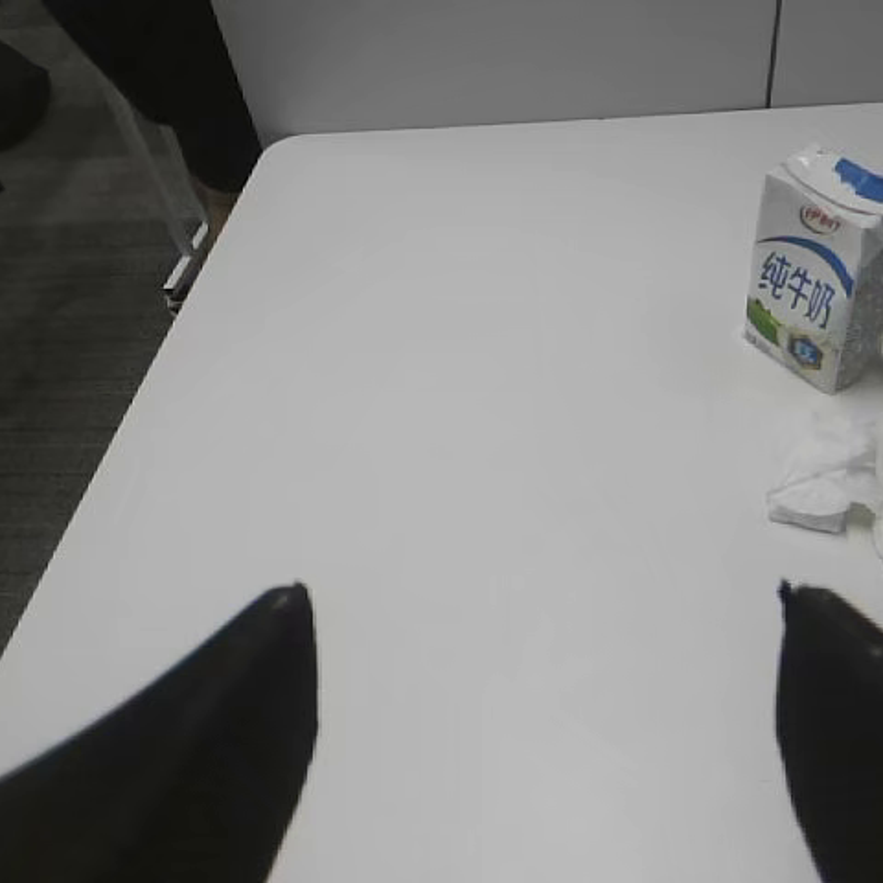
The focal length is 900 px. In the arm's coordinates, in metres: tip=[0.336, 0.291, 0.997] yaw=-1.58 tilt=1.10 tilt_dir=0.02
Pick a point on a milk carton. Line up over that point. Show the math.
Milk carton: pixel (826, 275)
Where the gripper would land: below the image
Gap right in the image: about 0.137 m
Gap up in the image: about 0.296 m
Image right, in the arm's axes = (cos(yaw), sin(yaw)) = (cos(-1.58), sin(-1.58)) = (-0.009, -1.000)
Image up, in the arm's axes = (-sin(yaw), cos(yaw)) = (1.000, -0.009)
Move = gap right * image right + gap up * image up = 0.137 * (-0.009, -1.000) + 0.296 * (1.000, -0.009) = (0.295, -0.140) m
New position = tip + move = (0.336, 0.291) + (0.295, -0.140) = (0.631, 0.151) m
Distance to move = sqrt(0.295^2 + (-0.140)^2) = 0.327 m
Lined up already (within 0.02 m)? 0.327 >= 0.02, so no
